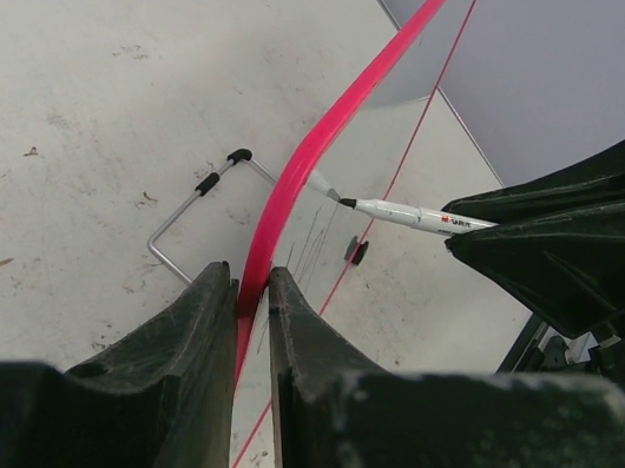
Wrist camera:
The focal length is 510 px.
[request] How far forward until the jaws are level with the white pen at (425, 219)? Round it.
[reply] 6 centimeters.
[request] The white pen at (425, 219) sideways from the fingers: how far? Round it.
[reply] Right: 7 centimeters.
